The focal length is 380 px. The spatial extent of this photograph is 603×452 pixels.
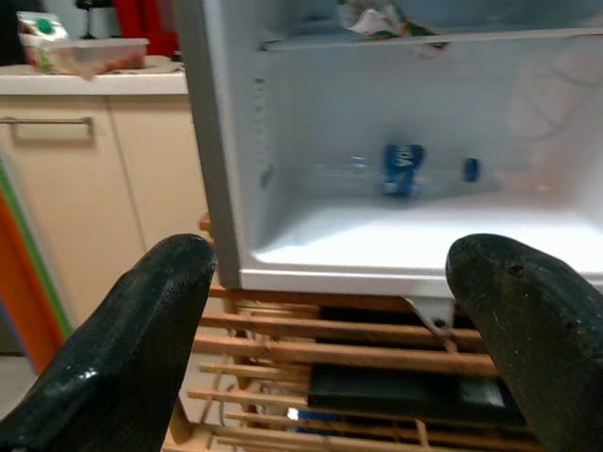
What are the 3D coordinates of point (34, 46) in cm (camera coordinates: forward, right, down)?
(75.6, -53.4, -34.9)

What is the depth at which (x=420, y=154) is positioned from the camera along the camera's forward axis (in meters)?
0.46

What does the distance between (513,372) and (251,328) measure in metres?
0.30

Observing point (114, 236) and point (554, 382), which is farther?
point (114, 236)

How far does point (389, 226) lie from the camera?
42.2 centimetres

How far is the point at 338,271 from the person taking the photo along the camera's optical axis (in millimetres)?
366

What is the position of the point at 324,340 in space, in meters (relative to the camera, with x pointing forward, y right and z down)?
(0.353, 0.022, 0.112)

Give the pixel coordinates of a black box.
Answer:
(405,392)

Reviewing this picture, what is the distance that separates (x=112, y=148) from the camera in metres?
0.81

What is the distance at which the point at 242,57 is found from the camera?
327mm

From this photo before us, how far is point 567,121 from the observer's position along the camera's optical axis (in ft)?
1.42

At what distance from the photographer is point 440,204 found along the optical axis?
46.0 centimetres

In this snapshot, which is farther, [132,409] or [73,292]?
[73,292]

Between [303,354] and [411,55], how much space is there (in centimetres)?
34.4

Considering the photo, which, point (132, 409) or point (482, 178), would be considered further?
point (482, 178)

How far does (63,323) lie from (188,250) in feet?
4.03

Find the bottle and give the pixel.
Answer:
[403, 169]

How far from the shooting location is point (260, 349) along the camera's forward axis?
33.0cm

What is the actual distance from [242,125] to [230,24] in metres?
0.08
